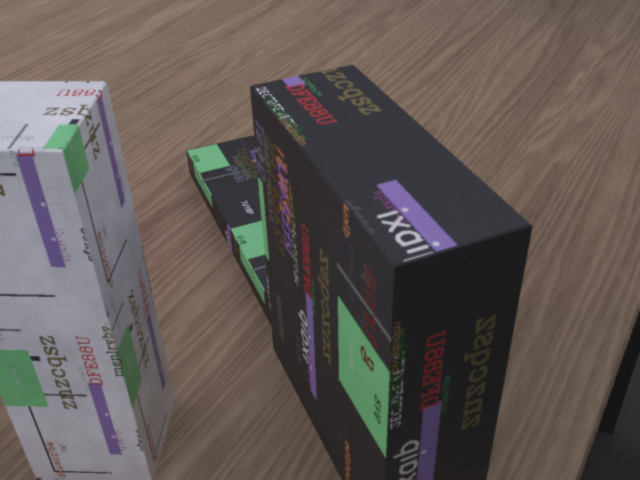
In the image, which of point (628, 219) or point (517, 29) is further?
point (517, 29)

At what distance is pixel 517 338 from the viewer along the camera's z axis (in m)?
0.518

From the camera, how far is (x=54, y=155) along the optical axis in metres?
0.299

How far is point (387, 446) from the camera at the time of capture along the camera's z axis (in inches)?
13.32

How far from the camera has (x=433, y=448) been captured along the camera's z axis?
1.163 ft

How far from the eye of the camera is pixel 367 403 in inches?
13.68

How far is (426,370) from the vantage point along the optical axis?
0.318m

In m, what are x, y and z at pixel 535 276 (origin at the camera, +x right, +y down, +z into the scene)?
(0.164, 0.028, 0.570)

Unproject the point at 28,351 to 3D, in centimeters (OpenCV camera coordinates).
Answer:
(-14.3, 5.5, 36.9)

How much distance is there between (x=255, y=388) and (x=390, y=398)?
0.187m

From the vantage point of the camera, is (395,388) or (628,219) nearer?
(395,388)

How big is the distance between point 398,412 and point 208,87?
59.3cm

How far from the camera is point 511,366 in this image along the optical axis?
1.634 feet

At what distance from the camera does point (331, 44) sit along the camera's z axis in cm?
92.9

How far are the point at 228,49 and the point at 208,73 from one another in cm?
7.0

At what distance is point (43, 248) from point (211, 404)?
0.189m

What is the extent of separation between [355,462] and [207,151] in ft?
1.208

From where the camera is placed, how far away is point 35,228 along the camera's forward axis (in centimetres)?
32.2

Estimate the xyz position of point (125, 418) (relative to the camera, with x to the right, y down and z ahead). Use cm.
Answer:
(-10.3, 9.4, 39.7)

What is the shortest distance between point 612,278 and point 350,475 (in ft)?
0.903

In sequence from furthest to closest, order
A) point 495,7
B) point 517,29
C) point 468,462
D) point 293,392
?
point 495,7
point 517,29
point 293,392
point 468,462

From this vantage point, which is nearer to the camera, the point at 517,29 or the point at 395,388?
the point at 395,388

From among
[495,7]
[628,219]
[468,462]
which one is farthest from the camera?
[495,7]
